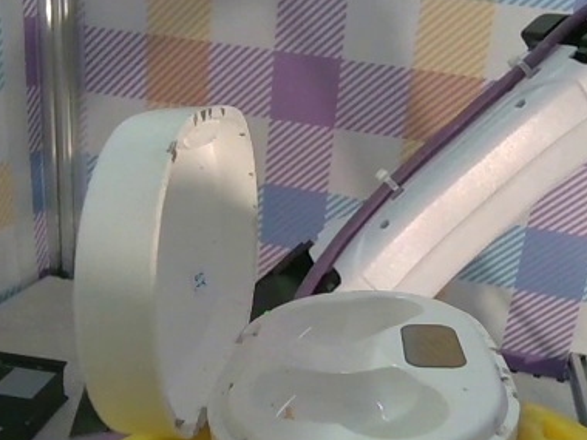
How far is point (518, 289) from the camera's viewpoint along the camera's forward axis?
0.772 meters

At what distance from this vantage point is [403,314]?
0.295ft

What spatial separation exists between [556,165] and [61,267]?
80.0 cm

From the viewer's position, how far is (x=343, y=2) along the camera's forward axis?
736 millimetres

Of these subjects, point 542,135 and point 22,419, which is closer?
point 542,135

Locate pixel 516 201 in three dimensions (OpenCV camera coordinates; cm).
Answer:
(11.7, -1.0, 30.6)

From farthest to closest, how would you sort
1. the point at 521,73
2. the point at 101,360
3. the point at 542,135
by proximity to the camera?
the point at 521,73 → the point at 542,135 → the point at 101,360

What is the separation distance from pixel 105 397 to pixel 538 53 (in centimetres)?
31.2

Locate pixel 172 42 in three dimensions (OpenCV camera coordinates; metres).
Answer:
(-0.157, -0.233, 0.814)

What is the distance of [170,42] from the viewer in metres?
0.815

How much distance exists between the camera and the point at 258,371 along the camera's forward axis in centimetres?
7.8

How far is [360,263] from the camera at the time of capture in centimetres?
30.5

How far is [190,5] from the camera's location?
2.600 ft

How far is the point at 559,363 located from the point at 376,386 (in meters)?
0.807

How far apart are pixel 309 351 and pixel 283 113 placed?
0.736 m

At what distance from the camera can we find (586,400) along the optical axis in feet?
2.206

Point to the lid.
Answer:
[162, 267]

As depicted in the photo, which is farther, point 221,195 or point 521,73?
point 521,73
